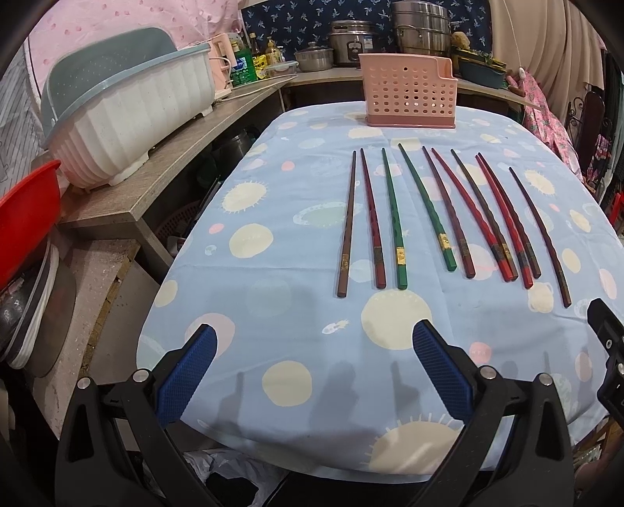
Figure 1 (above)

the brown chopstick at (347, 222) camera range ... 23.8 centimeters.
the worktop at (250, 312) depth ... 18.9 centimeters.
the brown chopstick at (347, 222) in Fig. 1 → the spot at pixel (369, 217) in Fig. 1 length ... 2.5 centimeters.
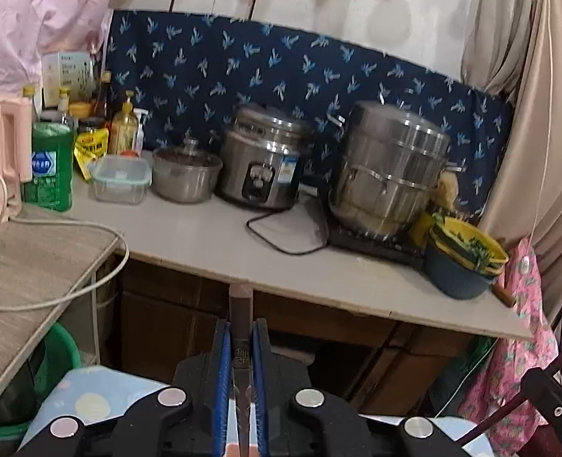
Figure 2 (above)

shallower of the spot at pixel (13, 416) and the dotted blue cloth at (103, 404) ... The dotted blue cloth at (103, 404).
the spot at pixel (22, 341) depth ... 33.3 centimeters.
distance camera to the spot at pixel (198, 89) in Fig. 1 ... 39.3 centimeters.
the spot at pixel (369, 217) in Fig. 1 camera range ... 24.1 centimeters.
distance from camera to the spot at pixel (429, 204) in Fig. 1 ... 23.3 centimeters.
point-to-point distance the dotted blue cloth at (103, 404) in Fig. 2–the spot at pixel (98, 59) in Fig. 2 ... 111.9 centimeters.
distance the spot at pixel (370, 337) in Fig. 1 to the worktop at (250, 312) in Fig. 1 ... 9.8 centimeters.
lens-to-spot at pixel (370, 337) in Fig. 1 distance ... 16.1 centimeters.
